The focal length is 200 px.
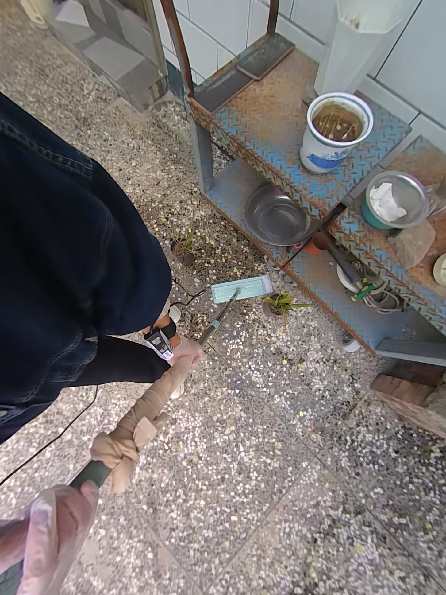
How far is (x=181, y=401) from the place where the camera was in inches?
44.94

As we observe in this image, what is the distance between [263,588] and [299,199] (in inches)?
70.48

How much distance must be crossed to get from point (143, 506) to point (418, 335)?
1.84 m

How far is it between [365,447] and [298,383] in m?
0.48

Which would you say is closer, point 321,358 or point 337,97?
point 337,97

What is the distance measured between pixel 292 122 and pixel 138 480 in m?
1.79

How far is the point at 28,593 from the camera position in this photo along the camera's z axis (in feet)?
0.51

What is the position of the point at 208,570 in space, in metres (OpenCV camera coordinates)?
(-0.073, 1.399, 1.003)

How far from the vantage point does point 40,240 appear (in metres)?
0.15

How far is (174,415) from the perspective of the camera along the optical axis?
112.3 cm

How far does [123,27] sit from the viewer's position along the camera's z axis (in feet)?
4.16

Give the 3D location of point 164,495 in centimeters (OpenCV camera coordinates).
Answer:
(-31.8, 107.6, 106.6)

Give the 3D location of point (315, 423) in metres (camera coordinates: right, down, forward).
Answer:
(0.527, 0.717, 1.116)

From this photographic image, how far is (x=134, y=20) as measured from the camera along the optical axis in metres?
1.20

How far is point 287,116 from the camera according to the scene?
661mm

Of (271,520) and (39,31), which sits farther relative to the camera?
(39,31)

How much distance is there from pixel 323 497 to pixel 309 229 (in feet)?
4.60

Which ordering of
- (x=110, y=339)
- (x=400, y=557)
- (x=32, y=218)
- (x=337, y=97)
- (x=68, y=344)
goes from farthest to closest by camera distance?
(x=400, y=557) → (x=110, y=339) → (x=337, y=97) → (x=68, y=344) → (x=32, y=218)

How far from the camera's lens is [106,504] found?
42.10 inches

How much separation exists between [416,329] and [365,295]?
20.93 inches

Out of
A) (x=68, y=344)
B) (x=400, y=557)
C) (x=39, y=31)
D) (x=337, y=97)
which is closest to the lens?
(x=68, y=344)

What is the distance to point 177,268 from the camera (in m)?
1.27
